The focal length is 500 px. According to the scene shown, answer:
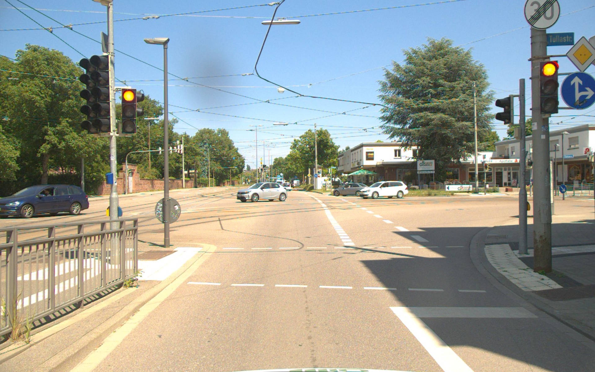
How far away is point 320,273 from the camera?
338 inches

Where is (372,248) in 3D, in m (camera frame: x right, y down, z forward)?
(1.60, 1.44, 11.51)

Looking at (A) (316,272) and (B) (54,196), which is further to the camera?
(B) (54,196)

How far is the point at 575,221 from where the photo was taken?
1670 cm

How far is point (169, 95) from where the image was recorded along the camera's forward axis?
1166 centimetres

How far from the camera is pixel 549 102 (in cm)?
804

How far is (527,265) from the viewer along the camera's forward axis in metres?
9.02

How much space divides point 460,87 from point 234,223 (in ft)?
155

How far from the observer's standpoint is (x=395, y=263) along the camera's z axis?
962cm

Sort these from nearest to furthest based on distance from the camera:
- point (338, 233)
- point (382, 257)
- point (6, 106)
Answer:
1. point (382, 257)
2. point (338, 233)
3. point (6, 106)

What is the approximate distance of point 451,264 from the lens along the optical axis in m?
9.45

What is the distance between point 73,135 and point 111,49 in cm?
4250

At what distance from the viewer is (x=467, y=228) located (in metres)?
16.1

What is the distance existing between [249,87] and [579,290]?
32727mm

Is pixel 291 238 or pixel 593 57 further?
pixel 291 238

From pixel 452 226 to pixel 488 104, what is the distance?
169ft

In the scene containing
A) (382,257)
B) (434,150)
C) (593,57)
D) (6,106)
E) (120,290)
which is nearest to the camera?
(120,290)

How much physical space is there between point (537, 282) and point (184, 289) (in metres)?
5.34

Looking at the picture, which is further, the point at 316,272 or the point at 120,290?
the point at 316,272

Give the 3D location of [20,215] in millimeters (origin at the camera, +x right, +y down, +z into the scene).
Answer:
(-12604, 1375, 22398)

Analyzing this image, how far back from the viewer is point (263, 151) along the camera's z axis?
6567 cm

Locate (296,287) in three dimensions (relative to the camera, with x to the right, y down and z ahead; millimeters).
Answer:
(-88, 1475, 7407)

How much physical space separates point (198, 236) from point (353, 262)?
598cm
